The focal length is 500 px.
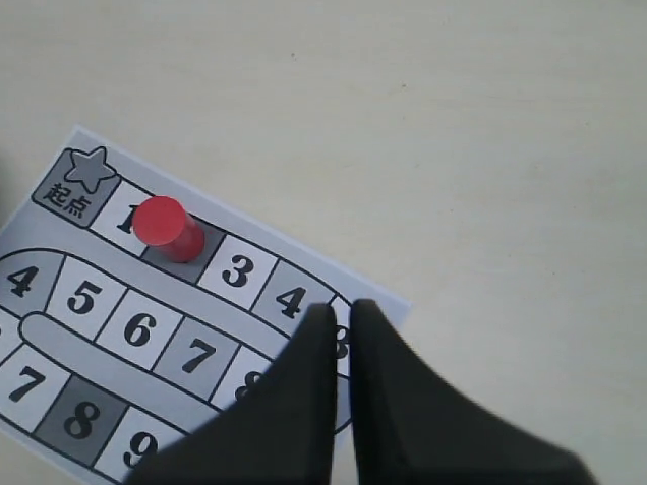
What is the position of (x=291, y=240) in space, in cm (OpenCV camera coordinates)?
(-2.4, -0.2, 37.7)

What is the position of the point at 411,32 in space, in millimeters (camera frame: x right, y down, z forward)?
(74, -178, 419)

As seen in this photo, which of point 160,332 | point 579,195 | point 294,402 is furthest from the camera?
point 579,195

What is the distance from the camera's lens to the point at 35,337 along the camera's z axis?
1.186 feet

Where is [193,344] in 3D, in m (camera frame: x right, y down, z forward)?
(-0.092, 0.072, 0.361)

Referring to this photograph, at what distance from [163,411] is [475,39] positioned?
37.8 cm

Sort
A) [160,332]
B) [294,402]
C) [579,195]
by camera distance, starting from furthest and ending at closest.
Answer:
1. [579,195]
2. [160,332]
3. [294,402]

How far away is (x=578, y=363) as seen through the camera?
360mm

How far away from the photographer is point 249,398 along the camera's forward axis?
0.251 ft

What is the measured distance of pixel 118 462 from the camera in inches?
13.53

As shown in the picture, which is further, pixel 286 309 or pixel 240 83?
pixel 240 83

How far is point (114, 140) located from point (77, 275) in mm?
108

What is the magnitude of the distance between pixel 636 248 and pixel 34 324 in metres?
0.443

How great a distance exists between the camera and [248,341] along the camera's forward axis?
1.186ft

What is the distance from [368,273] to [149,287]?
16.1 centimetres

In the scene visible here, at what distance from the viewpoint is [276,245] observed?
37.6 centimetres

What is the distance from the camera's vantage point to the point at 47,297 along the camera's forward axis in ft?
1.207

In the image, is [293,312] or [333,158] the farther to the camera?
[333,158]

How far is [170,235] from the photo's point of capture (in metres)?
0.322

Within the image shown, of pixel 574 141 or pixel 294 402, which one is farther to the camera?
pixel 574 141

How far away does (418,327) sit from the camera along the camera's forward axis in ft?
1.192

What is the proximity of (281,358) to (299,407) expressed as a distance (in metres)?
0.016

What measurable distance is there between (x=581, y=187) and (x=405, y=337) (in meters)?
0.180
